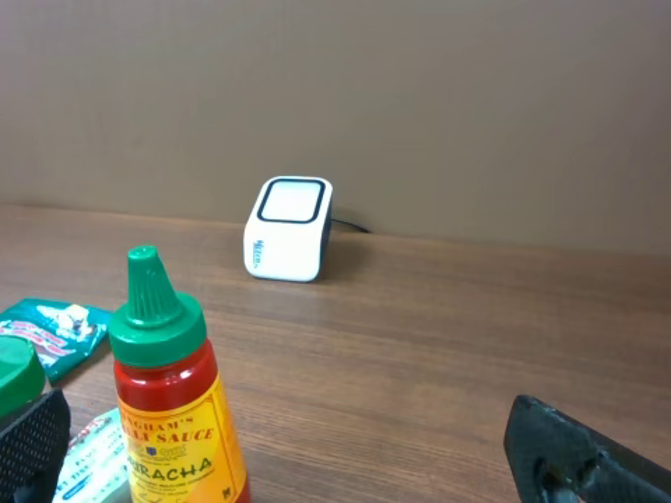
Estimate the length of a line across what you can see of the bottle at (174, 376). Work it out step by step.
Real size ≈ 4.2 cm
Endpoints: (117, 385), (216, 371)
Size in pixels = √((216 - 117)² + (385 - 371)²) = 100 px
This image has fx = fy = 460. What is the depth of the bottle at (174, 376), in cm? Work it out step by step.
Depth = focal length · real size / size in pixels = 460 · 4.2 / 100 = 19.3 cm
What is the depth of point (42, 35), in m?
0.658
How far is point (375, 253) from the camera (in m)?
0.586
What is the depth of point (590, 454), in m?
0.070
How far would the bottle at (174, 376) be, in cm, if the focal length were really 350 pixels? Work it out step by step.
Depth = focal length · real size / size in pixels = 350 · 4.2 / 100 = 14.7 cm
